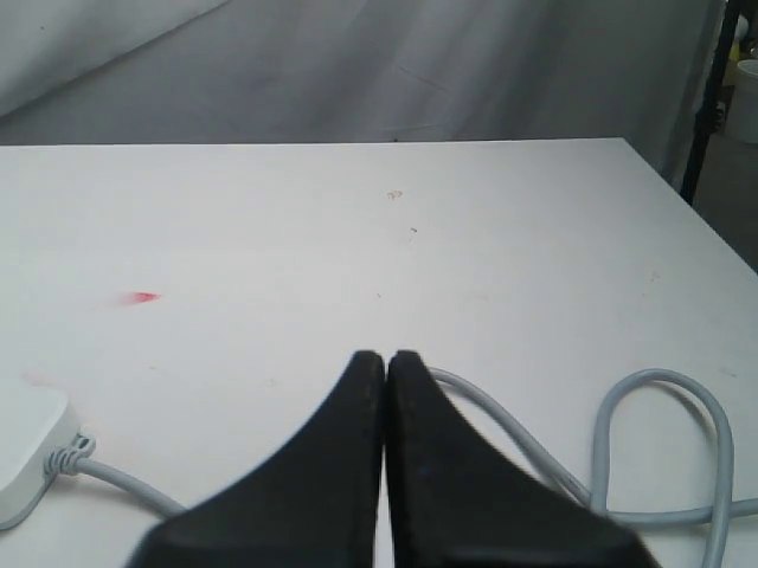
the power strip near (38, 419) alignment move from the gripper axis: 171 mm to the left and 106 mm down
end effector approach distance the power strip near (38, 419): 152 mm
